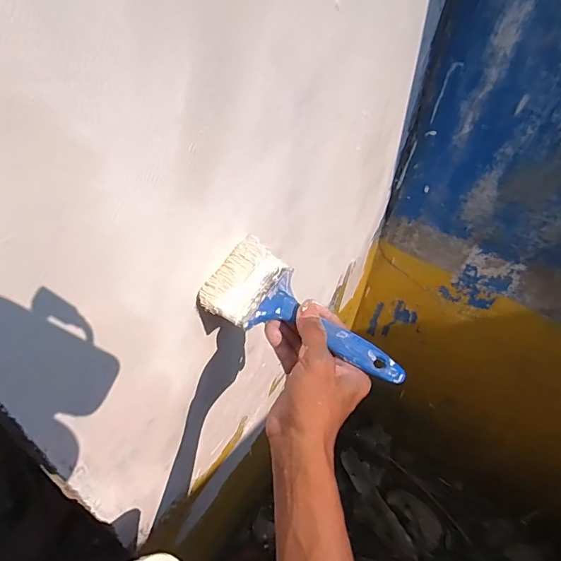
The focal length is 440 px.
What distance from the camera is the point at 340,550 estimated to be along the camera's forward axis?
1.018 ft

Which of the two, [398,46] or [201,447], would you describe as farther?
[201,447]

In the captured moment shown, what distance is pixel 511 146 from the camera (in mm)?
754

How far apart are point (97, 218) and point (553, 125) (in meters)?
0.73

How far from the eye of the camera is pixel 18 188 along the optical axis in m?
0.20

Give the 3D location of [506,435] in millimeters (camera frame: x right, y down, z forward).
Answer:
(644, 442, 1246)

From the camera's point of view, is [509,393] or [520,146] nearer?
[520,146]

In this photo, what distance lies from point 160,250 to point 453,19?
0.65m

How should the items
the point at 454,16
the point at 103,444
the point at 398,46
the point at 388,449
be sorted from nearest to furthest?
the point at 103,444 < the point at 398,46 < the point at 454,16 < the point at 388,449

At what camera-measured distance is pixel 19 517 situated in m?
1.26

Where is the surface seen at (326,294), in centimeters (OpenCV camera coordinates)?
(9.0, 2.8, 85.1)

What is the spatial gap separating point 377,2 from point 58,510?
1496 mm

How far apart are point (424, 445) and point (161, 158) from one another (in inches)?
54.58

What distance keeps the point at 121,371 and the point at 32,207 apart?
0.577ft

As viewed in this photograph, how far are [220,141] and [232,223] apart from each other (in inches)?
3.50

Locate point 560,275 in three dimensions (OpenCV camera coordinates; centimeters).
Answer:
(54.1, -1.0, 84.3)

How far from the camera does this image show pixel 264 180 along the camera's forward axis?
0.42 meters

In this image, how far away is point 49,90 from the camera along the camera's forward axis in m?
0.20

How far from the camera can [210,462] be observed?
693mm

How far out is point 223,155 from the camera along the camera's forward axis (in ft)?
1.12

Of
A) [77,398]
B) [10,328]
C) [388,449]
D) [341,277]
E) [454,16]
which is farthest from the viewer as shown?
[388,449]

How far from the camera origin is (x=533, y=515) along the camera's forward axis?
4.202 ft
